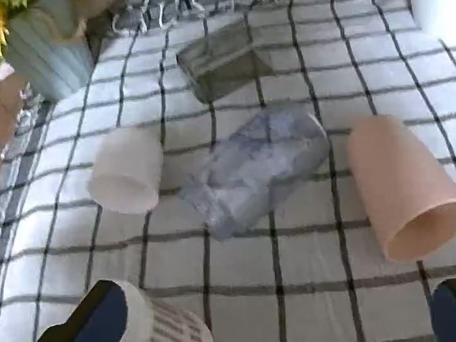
To stop the white cup at (128, 161) from being pushed sideways into the pink cup at (412, 202), which side of the white cup at (128, 161) should a stopper go on, right or left, as the camera sees it? Return JSON. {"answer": "right"}
If the wrist camera were aimed at the pink cup at (412, 202), which way should it pan to aim at the white cup at (128, 161), right or left? Return JSON. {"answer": "left"}
